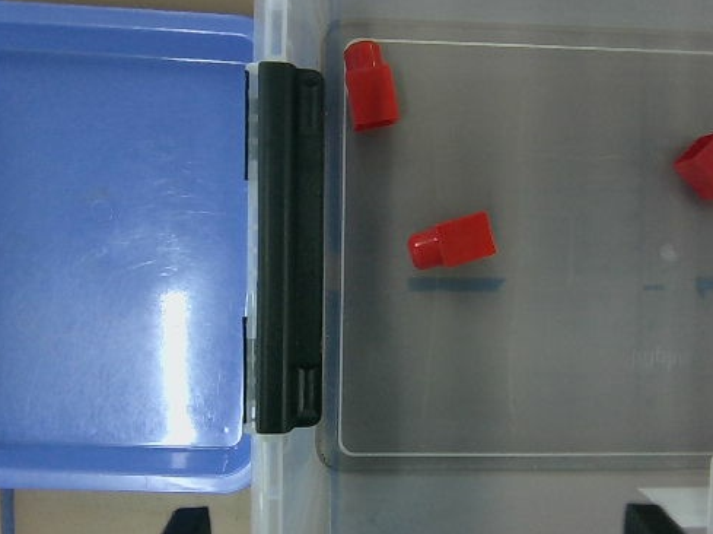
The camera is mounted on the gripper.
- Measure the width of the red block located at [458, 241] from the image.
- About 3.1 centimeters.
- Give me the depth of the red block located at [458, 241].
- About 46.3 centimeters.
